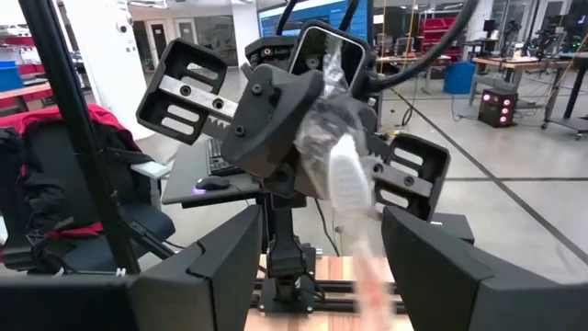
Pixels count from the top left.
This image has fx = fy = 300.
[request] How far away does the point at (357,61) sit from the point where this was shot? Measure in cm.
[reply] 19.9
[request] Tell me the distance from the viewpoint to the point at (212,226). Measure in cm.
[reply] 242.1
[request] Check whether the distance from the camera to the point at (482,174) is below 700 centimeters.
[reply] Yes
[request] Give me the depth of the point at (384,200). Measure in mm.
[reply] 186
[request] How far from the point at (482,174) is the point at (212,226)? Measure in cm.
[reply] 272.8
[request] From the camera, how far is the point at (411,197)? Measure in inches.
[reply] 7.4
